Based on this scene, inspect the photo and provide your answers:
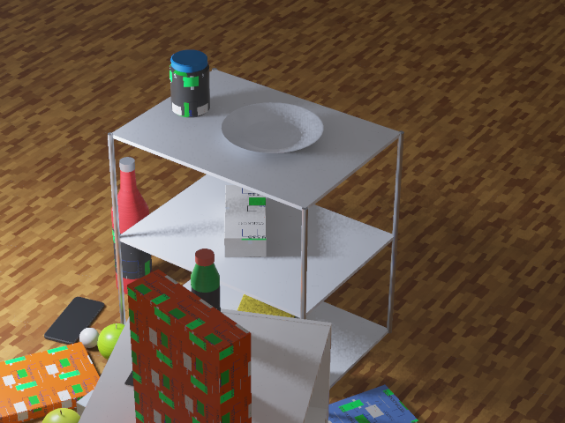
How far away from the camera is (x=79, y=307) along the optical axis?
291.7cm

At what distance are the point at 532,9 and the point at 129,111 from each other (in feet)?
4.16

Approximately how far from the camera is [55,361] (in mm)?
2745

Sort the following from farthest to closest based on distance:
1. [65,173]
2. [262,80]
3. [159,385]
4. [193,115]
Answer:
[262,80], [65,173], [193,115], [159,385]

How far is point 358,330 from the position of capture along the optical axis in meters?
2.86

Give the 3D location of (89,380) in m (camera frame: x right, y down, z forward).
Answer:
(-0.363, 0.318, 2.700)

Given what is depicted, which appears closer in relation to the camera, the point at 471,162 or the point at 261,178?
the point at 261,178

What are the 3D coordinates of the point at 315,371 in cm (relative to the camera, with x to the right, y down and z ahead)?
(5.1, 24.6, 220.4)

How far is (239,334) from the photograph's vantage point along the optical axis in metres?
1.85

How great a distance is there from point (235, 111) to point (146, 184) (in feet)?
2.42

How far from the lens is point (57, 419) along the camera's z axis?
99.90 inches

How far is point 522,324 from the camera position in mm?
2891

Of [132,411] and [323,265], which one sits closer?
[132,411]

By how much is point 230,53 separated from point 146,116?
126.3 centimetres

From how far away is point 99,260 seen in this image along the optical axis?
3070mm

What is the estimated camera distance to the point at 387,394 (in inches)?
105.72

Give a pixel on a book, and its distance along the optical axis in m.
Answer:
[371,408], 2.652 m

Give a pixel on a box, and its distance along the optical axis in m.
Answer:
(244, 223), 2.692 m

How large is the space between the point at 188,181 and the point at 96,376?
2.465 ft
